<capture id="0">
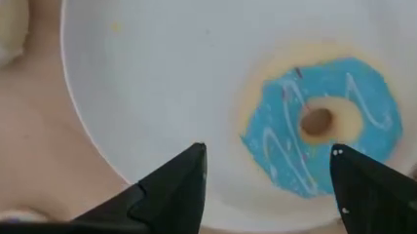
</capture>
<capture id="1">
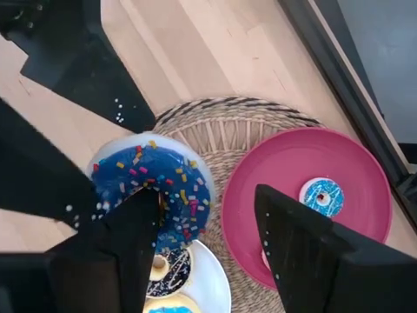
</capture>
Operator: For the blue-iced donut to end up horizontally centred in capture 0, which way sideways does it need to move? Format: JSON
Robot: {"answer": "left"}
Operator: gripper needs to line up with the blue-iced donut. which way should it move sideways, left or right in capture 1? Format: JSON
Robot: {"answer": "left"}
